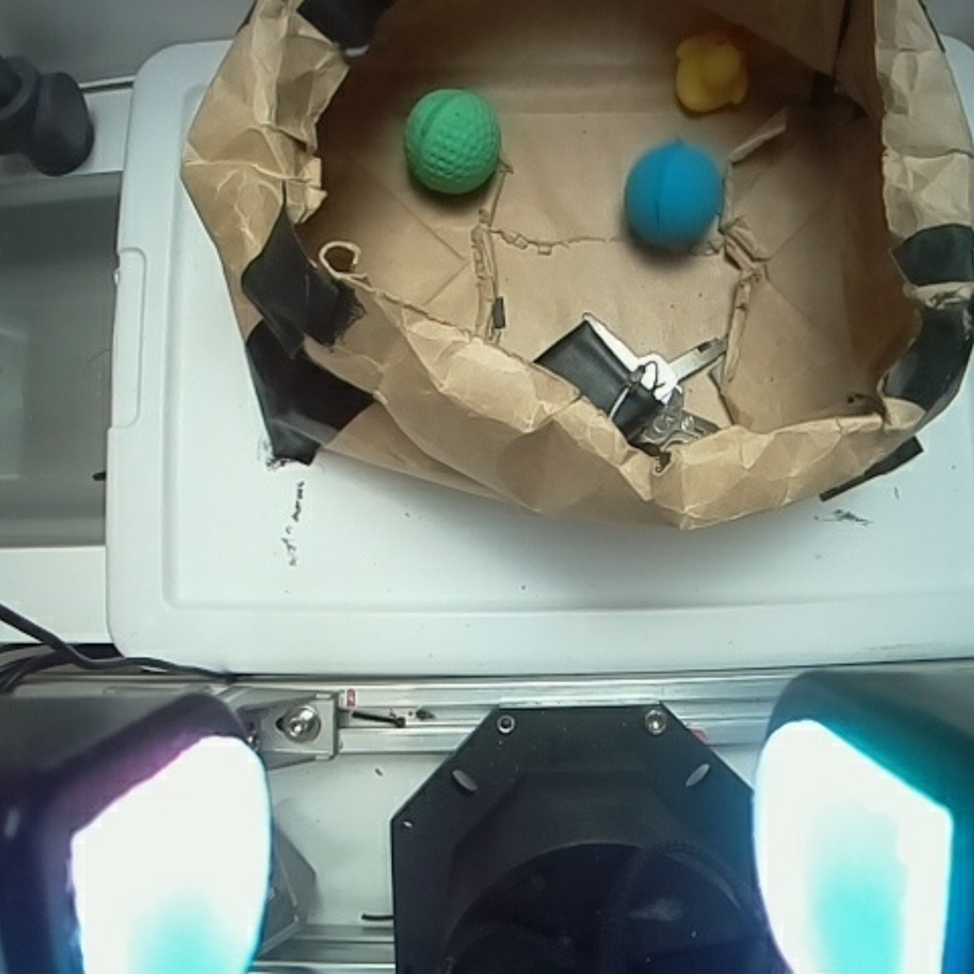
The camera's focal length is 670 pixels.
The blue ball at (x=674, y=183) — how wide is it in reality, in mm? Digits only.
40
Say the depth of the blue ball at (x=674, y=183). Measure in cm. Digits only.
27.1
